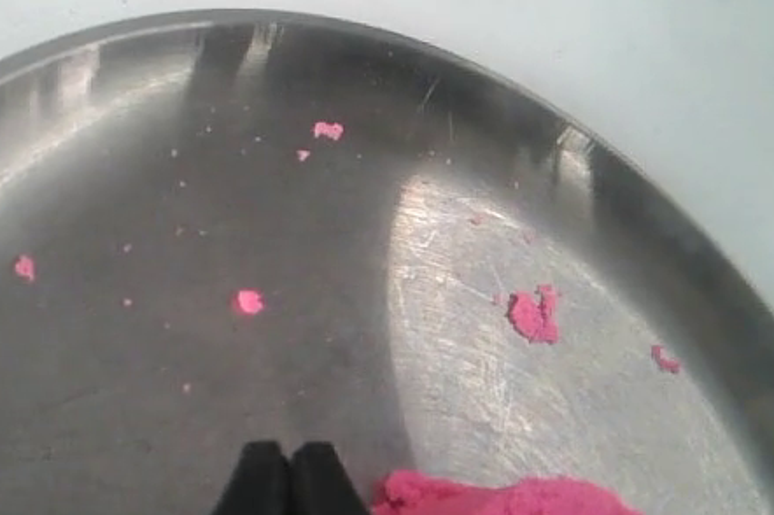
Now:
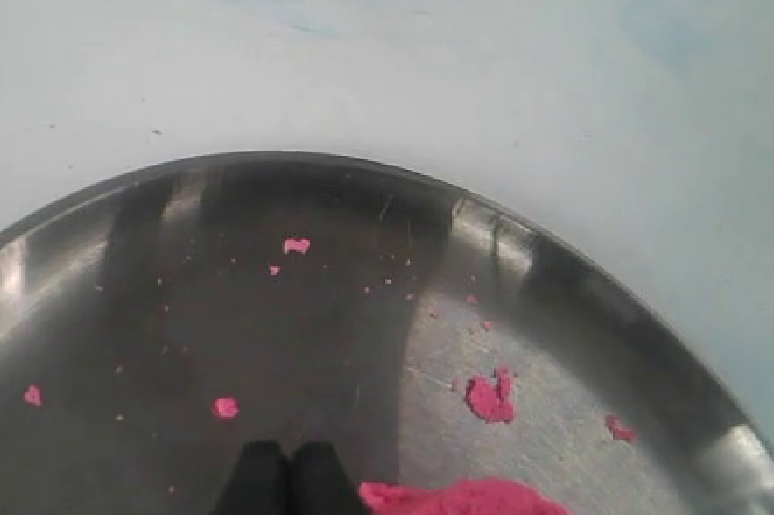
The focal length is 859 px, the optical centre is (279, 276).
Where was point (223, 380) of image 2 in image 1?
[245, 272]
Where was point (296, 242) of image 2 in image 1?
[328, 126]
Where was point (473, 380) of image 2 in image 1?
[516, 296]
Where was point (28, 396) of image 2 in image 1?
[20, 268]
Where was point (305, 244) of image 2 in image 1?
[338, 129]
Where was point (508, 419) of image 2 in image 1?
[552, 340]
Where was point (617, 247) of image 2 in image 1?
[661, 170]
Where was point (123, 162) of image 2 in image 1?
[133, 14]
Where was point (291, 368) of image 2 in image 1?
[321, 265]
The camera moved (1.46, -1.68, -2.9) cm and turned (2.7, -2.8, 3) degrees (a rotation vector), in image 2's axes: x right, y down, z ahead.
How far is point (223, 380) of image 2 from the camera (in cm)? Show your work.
In image 1: (245, 272)
Lens distortion: small
Corrected for the turn = (245, 272) rotated by (-2.7, 2.8, -3) degrees = (288, 313)
Disparity in y = 313 − 380 = -67 px
Pixels from centre = 313 − 276 = 37 px
Depth = (focal length × move down − pixels from centre × move ahead) / disparity = (859 × (-1.68) − 37 × (-2.9)) / (-67) = (-1443.12 − (-107.3)) / (-67) = -1335.82 / (-67) = 19.9 cm
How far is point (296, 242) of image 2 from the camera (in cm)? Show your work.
In image 1: (328, 126)
Lens distortion: small
Corrected for the turn = (328, 126) rotated by (-2.7, 2.8, -3) degrees = (363, 163)
Disparity in y = 163 − 242 = -79 px
Pixels from centre = 163 − 276 = -113 px
Depth = (focal length × move down − pixels from centre × move ahead) / disparity = (859 × (-1.68) − (-113) × (-2.9)) / (-79) = (-1443.12 − 327.7) / (-79) = -1770.82 / (-79) = 22.4 cm
